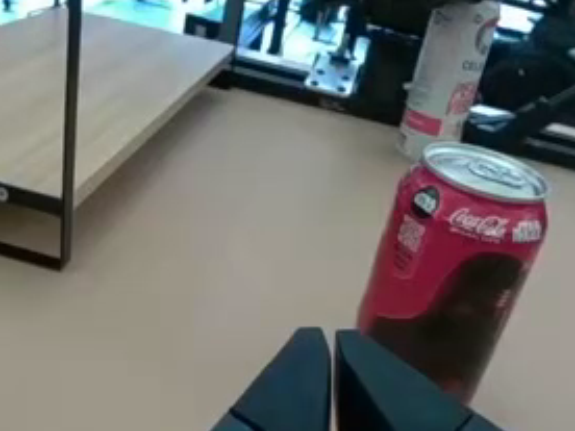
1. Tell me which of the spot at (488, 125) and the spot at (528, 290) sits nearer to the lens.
The spot at (528, 290).
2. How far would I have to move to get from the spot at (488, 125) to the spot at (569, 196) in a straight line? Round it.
Roughly 0.13 m.
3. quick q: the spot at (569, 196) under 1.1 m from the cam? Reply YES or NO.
YES.
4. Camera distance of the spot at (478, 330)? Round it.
Roughly 0.28 m.
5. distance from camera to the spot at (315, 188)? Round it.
Roughly 0.54 m.
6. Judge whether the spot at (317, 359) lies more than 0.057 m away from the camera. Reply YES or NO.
YES.
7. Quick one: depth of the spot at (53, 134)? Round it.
Roughly 0.42 m.
